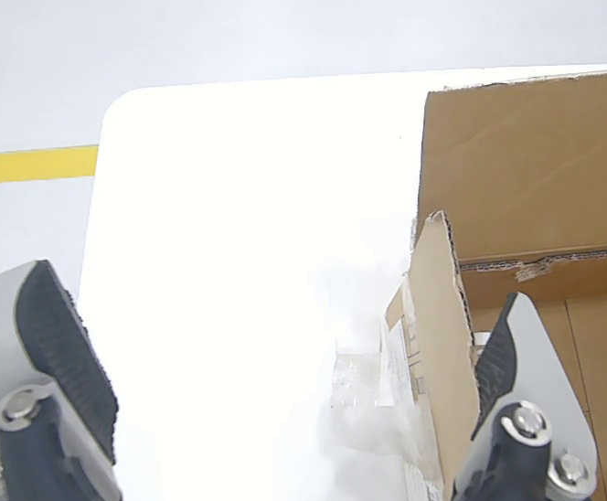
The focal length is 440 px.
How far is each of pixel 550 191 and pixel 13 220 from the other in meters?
1.340

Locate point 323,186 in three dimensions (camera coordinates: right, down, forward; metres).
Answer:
(0.022, -0.072, 0.504)

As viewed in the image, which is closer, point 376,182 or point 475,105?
point 475,105

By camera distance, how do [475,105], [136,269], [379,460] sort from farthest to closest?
1. [136,269]
2. [379,460]
3. [475,105]

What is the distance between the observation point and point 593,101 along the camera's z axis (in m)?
0.240

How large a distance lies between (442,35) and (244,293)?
1181mm

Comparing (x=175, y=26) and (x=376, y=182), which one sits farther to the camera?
(x=175, y=26)

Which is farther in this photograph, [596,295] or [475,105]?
[596,295]

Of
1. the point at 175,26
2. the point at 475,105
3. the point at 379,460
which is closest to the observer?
the point at 475,105

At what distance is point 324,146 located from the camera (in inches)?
20.49

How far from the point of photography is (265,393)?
1.420 ft

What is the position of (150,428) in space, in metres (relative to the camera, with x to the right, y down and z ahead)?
(-0.155, 0.180, 0.424)

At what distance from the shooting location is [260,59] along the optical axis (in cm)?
131.0

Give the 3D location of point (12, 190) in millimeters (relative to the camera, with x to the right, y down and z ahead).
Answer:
(-845, -176, 1218)

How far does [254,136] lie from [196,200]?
0.105 metres

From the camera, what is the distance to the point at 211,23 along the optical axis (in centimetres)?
136.3

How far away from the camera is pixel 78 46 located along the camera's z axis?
136.5 cm

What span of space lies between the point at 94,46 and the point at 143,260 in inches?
47.23

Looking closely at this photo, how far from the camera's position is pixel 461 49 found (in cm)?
129.2

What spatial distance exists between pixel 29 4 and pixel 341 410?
5.632 ft

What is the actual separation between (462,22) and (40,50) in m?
1.319

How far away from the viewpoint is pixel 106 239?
0.491 m

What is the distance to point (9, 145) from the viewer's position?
126.5 centimetres
